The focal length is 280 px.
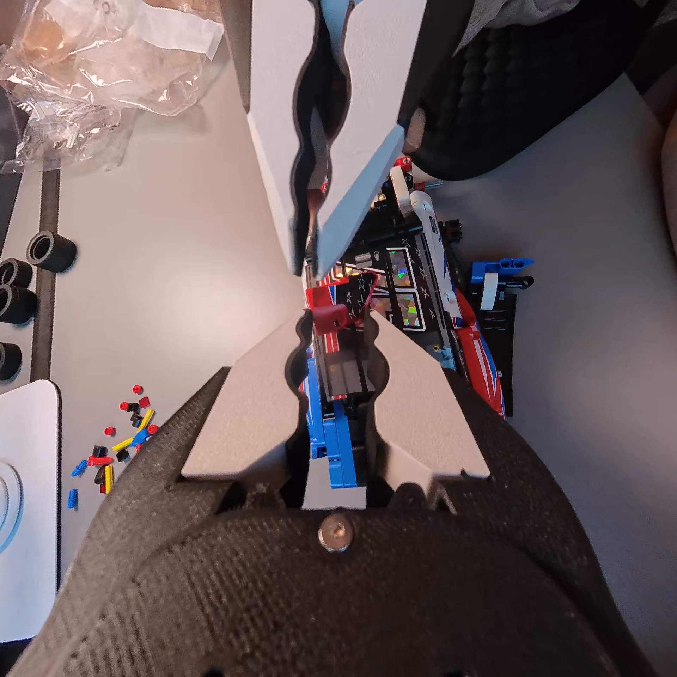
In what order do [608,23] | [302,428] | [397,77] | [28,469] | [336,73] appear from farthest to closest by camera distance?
[28,469] → [608,23] → [336,73] → [397,77] → [302,428]

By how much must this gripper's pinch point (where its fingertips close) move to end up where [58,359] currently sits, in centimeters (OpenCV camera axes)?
(-30.4, 3.7, 15.6)

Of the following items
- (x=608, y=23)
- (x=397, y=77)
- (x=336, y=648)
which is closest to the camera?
(x=336, y=648)

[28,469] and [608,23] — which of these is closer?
[608,23]

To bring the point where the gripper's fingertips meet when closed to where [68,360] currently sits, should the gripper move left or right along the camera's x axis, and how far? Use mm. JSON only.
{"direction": "left", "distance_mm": 289}

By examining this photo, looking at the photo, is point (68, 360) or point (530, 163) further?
point (68, 360)

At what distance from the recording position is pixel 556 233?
0.676 feet

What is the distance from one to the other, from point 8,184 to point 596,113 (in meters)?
0.67

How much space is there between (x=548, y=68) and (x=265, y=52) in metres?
0.23

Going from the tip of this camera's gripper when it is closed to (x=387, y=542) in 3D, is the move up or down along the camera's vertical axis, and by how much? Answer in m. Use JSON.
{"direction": "down", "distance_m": 0.050}

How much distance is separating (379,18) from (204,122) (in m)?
0.32

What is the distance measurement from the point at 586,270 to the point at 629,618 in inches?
8.05

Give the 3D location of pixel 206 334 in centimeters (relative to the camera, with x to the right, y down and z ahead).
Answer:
(-12.5, -0.4, 26.7)

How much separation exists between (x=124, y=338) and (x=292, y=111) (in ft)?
0.94

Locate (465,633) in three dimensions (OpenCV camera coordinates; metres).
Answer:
(0.018, 0.041, 0.040)

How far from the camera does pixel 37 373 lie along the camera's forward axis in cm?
31.2

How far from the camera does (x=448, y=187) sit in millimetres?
235

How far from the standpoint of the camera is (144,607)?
0.04 m

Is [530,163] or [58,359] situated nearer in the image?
[530,163]

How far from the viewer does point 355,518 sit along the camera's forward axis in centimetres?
5.2

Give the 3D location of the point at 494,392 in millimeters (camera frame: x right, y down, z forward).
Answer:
(86, 30, 157)

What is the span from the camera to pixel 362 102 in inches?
4.00

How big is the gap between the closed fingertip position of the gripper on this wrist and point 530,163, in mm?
205

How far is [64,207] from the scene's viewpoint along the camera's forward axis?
1.183ft

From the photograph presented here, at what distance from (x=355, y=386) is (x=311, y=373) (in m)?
0.04

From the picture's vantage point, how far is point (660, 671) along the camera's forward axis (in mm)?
148

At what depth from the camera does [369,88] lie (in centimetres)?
10.0
